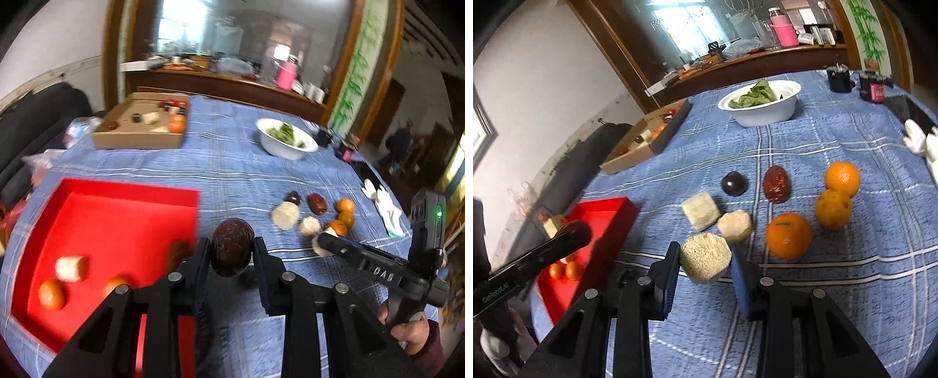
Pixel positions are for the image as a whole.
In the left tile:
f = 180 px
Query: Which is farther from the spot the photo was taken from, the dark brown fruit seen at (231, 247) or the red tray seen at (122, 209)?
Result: red tray
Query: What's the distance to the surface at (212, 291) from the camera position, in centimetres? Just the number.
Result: 17
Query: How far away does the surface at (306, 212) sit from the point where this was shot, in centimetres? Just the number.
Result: 29
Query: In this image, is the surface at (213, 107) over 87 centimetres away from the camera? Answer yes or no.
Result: No
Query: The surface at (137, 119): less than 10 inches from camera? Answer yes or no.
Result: No
